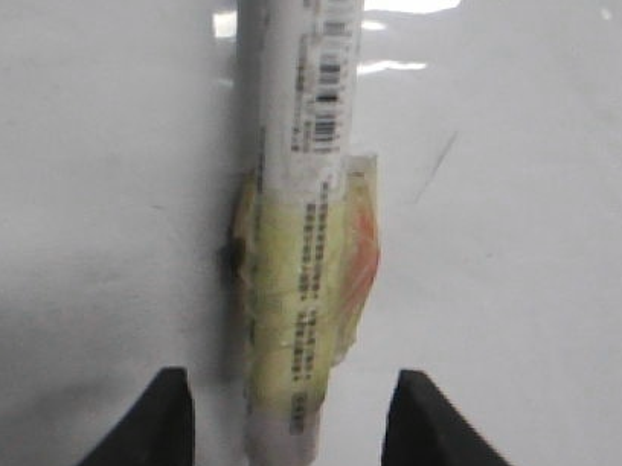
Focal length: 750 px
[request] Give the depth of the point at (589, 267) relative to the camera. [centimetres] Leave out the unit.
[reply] 17.8
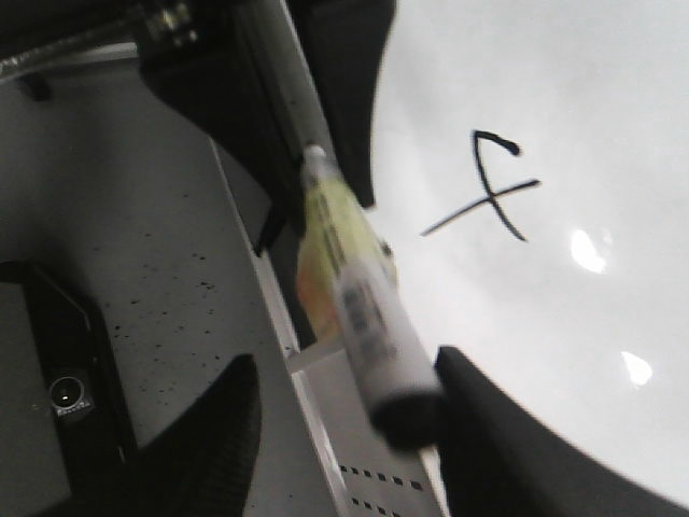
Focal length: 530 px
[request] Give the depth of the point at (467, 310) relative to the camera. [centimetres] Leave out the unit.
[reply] 27.9
